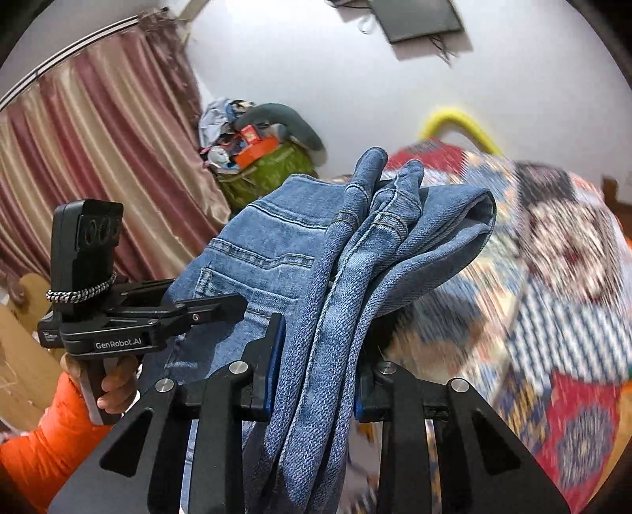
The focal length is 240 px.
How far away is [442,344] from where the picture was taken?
0.25 metres

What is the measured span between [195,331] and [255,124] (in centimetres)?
153.6

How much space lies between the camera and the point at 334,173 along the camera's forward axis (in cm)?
166.6

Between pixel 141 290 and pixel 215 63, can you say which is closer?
pixel 141 290

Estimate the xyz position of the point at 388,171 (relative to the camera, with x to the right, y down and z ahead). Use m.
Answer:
(0.210, -0.238, 0.586)

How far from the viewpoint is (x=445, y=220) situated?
0.397ft

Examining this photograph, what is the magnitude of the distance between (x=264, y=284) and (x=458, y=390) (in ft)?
0.45

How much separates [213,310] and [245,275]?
3.9cm

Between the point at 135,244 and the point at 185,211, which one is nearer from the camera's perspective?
the point at 135,244

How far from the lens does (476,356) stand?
0.22 metres

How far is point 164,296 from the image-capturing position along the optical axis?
193 mm

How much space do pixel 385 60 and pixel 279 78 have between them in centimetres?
71.6

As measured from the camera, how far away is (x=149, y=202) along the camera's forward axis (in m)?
1.33

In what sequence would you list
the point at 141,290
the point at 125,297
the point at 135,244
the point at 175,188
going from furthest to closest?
the point at 175,188
the point at 135,244
the point at 141,290
the point at 125,297

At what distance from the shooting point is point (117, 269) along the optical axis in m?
1.20

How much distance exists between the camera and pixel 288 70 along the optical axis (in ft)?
3.94

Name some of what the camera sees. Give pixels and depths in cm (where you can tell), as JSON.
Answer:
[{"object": "striped curtain", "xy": [103, 166]}, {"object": "patchwork bedspread", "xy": [553, 300]}, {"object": "yellow hoop", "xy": [454, 118]}, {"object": "bunched jeans", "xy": [379, 253], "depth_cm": 10.5}]

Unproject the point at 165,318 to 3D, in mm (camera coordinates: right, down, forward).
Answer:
(-92, 36, 135)
